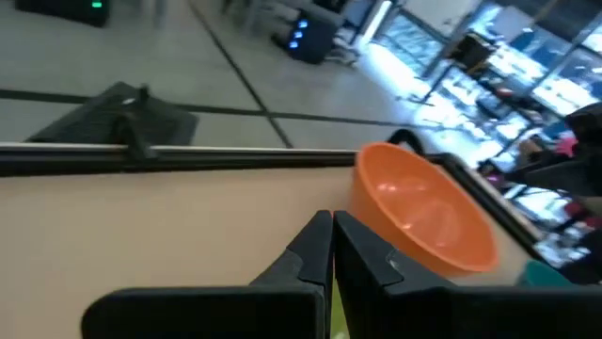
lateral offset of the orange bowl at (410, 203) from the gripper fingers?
Right 5.8 in
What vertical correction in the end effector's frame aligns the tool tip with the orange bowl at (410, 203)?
Down 5.7 in
